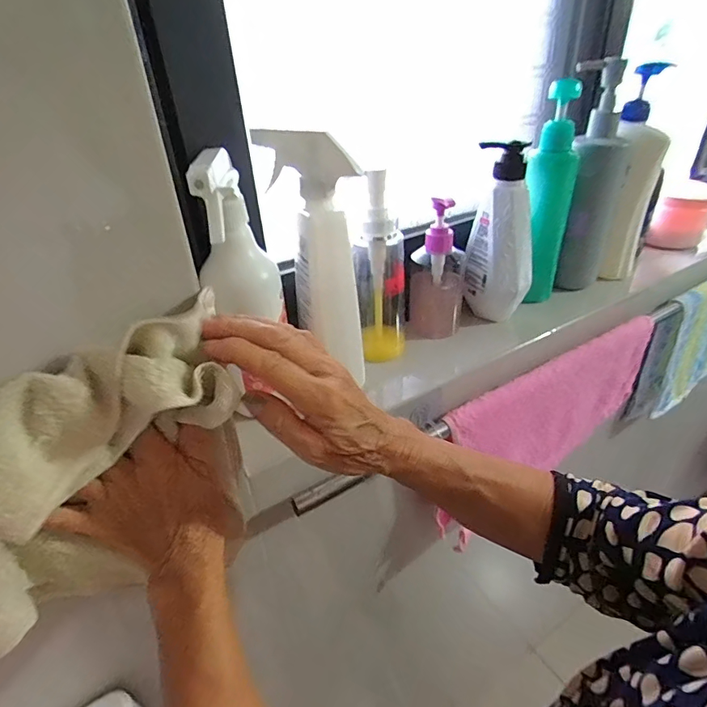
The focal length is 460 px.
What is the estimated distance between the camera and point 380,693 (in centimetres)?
110.5

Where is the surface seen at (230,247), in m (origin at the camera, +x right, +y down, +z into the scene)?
(-0.097, -0.083, 0.359)

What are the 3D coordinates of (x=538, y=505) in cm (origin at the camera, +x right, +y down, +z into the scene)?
(13.9, 11.4, 34.3)

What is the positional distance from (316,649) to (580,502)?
3.335ft

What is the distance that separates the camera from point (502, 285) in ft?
1.769

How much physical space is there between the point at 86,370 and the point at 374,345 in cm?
32.5

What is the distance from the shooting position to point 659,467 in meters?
1.440

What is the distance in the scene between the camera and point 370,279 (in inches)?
19.08

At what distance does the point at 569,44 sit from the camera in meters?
0.612

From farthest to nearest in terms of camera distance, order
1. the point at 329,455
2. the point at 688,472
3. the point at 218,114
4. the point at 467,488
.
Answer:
the point at 688,472, the point at 218,114, the point at 467,488, the point at 329,455

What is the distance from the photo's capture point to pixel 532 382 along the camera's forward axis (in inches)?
20.57

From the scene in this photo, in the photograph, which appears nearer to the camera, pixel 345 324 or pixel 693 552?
pixel 693 552

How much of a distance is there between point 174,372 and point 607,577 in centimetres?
32.7

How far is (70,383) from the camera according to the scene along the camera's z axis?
24.8 cm

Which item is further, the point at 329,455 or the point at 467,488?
the point at 467,488

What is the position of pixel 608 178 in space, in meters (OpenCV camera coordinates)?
(0.323, -0.222, 0.578)

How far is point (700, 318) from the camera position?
28.15 inches

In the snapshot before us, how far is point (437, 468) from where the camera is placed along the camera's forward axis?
0.321 metres

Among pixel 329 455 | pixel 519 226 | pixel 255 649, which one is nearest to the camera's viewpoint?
pixel 329 455

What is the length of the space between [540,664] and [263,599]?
0.726 m

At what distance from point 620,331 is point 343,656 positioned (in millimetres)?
1003

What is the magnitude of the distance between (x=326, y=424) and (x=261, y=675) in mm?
1071
